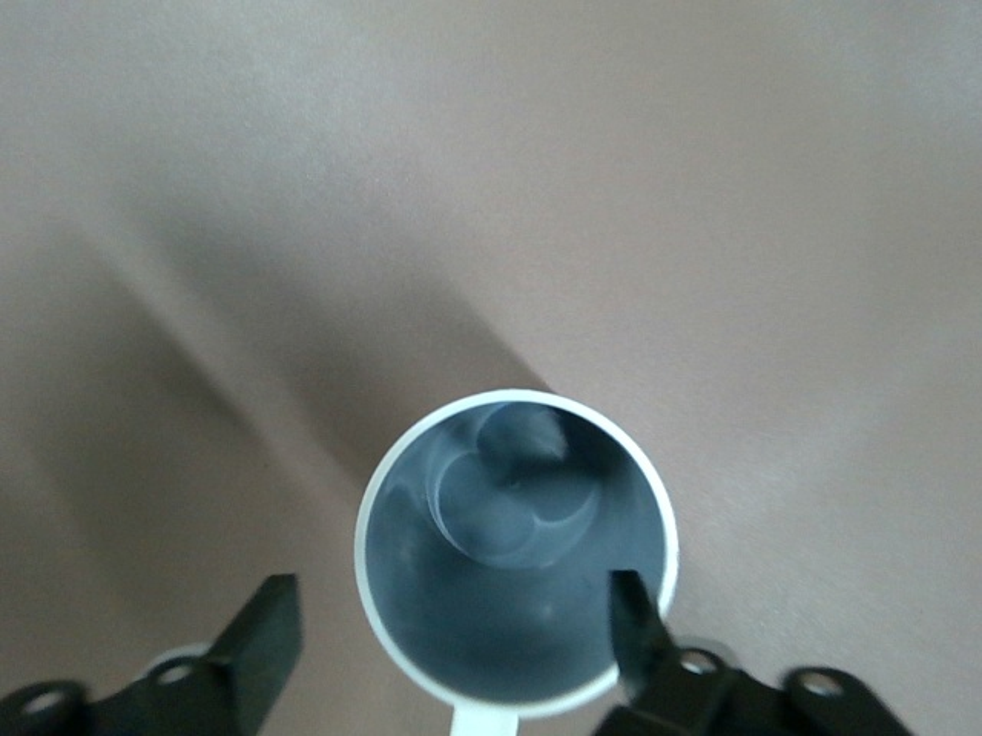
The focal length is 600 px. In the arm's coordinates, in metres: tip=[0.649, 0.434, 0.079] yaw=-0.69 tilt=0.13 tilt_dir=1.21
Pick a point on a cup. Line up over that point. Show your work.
Cup: pixel (502, 509)
Going straight down, the gripper lands at: (474, 521)
Gap right in the image ≈ 0.012 m
Gap up in the image ≈ 0.005 m
Image right, in the arm's axes = (cos(yaw), sin(yaw)) = (cos(-0.69), sin(-0.69)) = (0.771, -0.637)
Image up, in the arm's axes = (-sin(yaw), cos(yaw)) = (0.637, 0.771)
Move = gap right · image right + gap up · image up = 0.012 · (0.771, -0.637) + 0.005 · (0.637, 0.771) = (0.012, -0.004) m
Target = tip + move = (0.649, 0.434) + (0.012, -0.004) = (0.661, 0.430) m
Distance to move = √(0.012² + (-0.004)²) = 0.013 m
Lined up before the move (within 0.02 m)? 0.013 < 0.02, so yes
